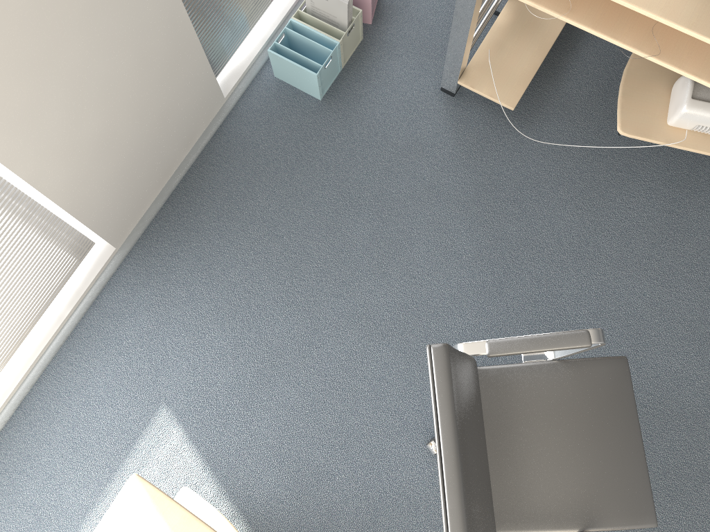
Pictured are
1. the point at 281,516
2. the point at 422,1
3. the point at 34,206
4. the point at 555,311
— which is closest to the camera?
the point at 34,206

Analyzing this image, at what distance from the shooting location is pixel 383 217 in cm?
257

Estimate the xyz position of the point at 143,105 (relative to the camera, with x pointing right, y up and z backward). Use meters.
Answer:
(-0.76, 0.58, -2.20)

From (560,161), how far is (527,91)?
0.35 m

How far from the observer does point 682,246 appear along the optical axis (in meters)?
2.50

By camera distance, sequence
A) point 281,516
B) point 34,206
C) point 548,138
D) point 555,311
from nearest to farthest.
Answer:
point 34,206 < point 281,516 < point 555,311 < point 548,138

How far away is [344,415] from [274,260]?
69cm

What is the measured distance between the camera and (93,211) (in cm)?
225

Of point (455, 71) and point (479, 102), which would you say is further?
point (479, 102)

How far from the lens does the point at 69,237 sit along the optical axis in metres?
2.31

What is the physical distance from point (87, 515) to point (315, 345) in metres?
1.05

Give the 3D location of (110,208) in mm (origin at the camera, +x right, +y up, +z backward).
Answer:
(-931, 220, -2341)

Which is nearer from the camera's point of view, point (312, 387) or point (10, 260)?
point (10, 260)

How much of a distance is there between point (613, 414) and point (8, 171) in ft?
6.40

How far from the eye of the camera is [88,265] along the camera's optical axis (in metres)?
2.50

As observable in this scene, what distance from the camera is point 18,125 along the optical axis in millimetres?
1734

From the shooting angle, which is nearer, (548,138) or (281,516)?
(281,516)

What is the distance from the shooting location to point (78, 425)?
93.7 inches

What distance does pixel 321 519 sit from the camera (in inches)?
89.0

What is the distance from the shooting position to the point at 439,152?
2.65 m

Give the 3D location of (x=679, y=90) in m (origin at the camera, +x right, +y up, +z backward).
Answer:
(1.20, 0.65, -2.28)

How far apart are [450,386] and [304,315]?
47.0 inches

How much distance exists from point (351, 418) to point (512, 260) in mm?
906
